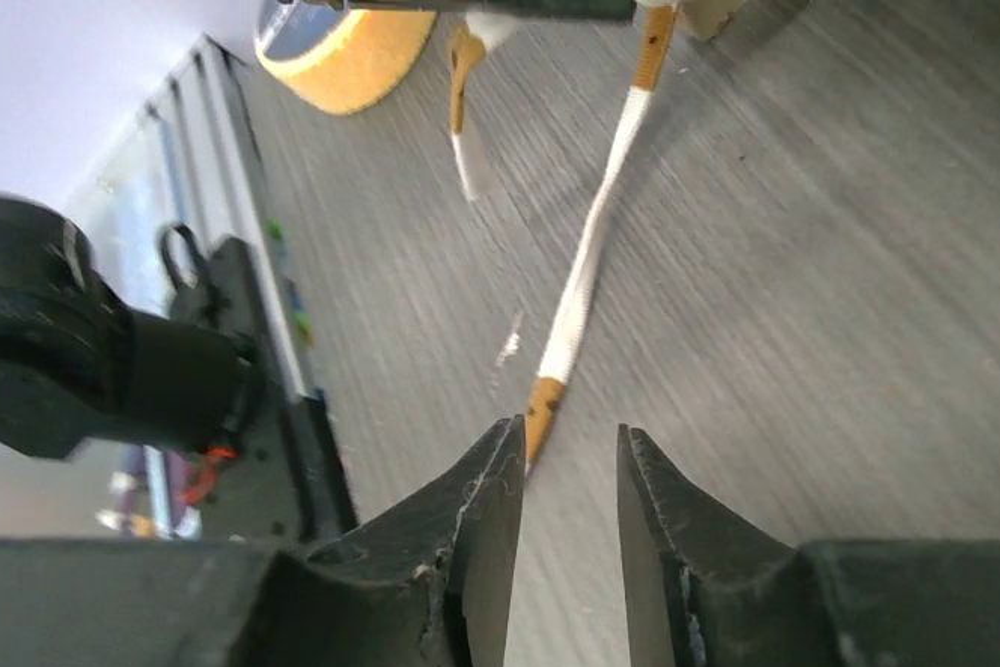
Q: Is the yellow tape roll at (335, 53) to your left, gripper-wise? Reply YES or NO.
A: YES
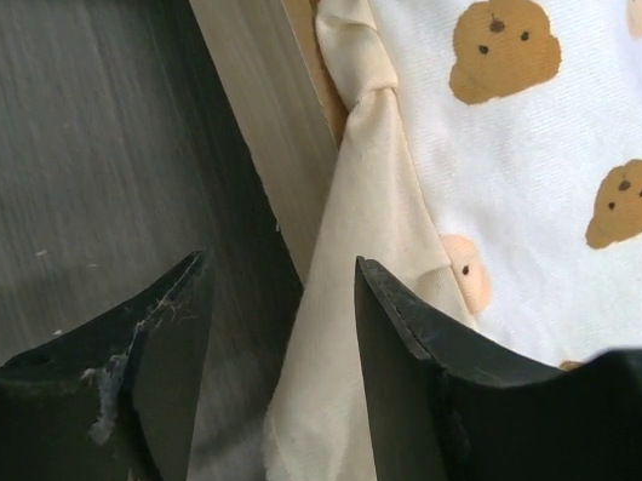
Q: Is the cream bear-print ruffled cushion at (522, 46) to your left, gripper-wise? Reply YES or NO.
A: NO
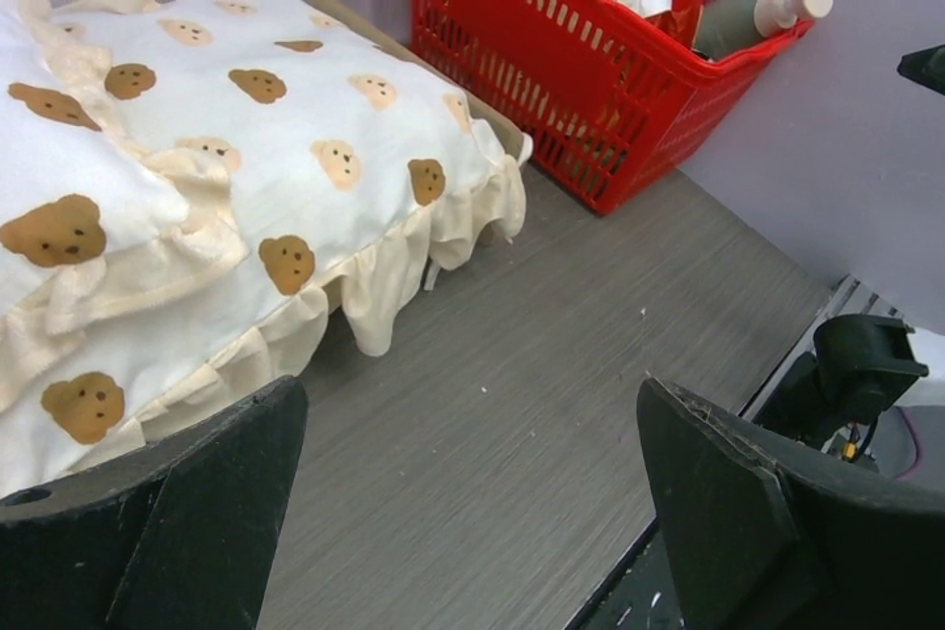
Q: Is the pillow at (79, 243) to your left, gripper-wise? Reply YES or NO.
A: YES
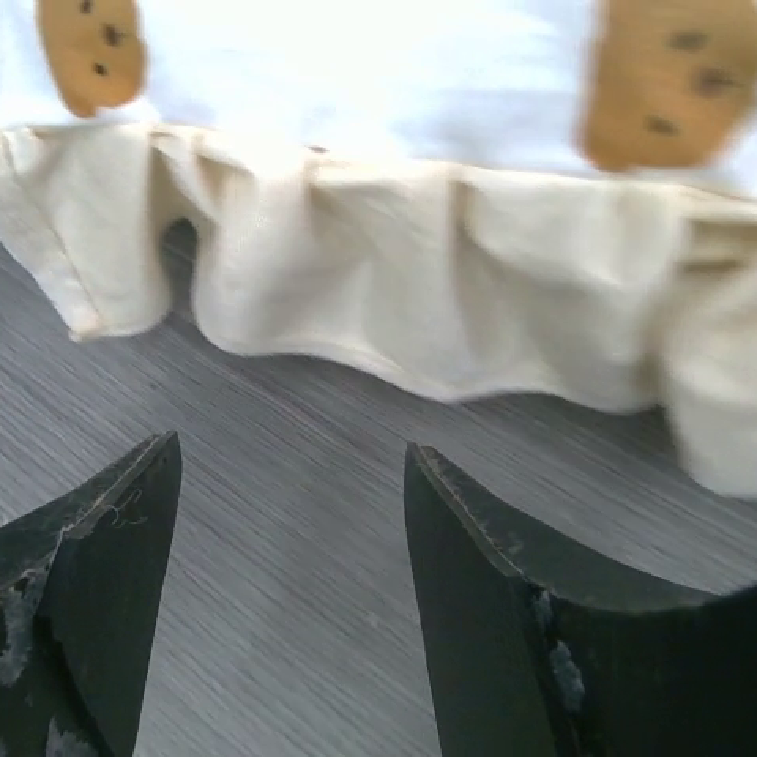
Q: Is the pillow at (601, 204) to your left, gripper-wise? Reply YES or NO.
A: NO
